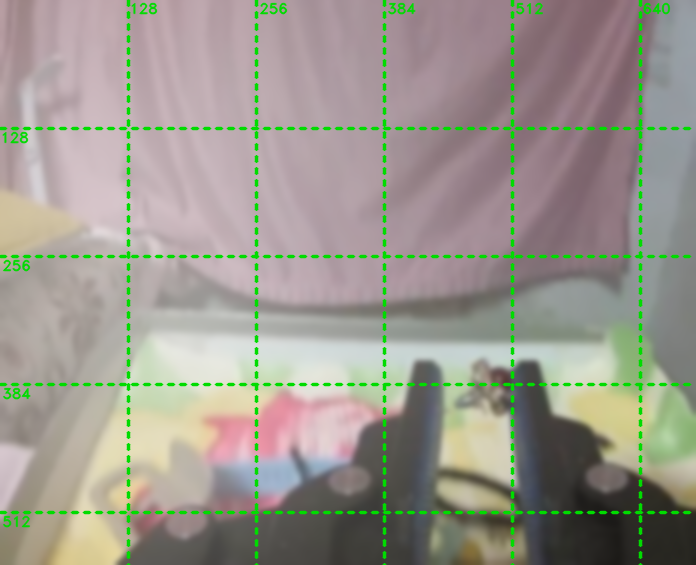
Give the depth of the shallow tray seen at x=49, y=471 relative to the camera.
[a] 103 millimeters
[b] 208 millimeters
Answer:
b
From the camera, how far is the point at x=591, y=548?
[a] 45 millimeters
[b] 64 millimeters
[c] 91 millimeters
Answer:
b
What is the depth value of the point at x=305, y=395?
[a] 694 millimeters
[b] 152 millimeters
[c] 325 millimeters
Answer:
c
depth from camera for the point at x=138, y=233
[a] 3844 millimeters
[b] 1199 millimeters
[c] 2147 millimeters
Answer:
b
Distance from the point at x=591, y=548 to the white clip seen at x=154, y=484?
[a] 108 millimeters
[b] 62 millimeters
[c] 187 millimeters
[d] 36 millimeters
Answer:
c
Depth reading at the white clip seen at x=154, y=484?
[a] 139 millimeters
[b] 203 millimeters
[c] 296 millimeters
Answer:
b
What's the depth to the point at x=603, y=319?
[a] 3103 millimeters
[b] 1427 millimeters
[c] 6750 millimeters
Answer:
b
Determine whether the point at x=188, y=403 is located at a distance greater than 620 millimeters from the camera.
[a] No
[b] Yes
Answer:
a
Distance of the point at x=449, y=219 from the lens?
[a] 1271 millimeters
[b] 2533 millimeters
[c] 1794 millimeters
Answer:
a
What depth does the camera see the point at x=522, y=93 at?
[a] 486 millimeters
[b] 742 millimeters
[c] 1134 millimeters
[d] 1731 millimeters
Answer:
c
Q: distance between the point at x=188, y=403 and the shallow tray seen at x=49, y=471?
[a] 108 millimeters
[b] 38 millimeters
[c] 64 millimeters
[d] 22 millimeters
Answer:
a
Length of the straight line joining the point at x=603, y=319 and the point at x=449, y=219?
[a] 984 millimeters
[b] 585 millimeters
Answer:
b
